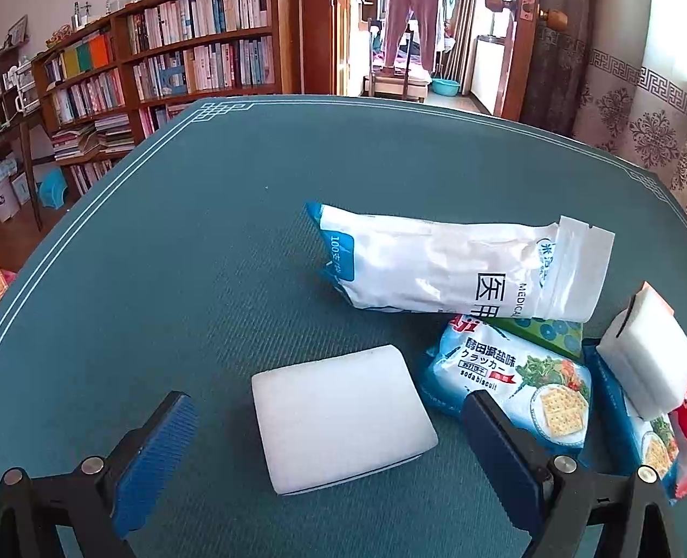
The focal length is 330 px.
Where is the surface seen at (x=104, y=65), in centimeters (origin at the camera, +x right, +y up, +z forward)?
(-114.4, 107.2, 106.3)

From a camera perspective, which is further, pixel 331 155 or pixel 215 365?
pixel 331 155

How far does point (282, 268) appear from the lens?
7.56 inches

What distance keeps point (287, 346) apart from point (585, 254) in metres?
0.146

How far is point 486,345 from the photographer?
13.2cm

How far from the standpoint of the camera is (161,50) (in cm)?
102.9

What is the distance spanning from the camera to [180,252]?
0.664ft

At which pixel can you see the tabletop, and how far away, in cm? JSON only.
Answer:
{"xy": [166, 269], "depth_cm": 19.2}

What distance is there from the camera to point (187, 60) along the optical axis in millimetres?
1063

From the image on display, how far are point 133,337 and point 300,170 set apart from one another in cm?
18.5

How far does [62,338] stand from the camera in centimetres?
15.1

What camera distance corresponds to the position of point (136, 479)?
61 mm

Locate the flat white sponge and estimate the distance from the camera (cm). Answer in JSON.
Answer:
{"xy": [342, 429], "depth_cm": 10.3}

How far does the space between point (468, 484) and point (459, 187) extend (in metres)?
0.222

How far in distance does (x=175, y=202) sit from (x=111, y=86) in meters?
1.633

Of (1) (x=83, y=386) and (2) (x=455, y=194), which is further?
(2) (x=455, y=194)

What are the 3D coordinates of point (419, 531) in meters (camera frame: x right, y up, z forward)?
(0.030, -0.096, 0.099)

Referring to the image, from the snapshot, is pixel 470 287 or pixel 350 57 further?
pixel 350 57

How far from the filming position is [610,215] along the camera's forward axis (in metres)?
0.254
